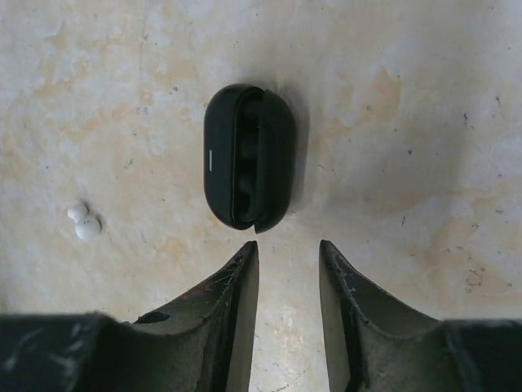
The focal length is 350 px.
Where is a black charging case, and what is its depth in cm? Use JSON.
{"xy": [249, 118], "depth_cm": 14.6}
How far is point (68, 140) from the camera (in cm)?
25.1
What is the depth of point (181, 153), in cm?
20.0
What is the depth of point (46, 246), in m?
0.314
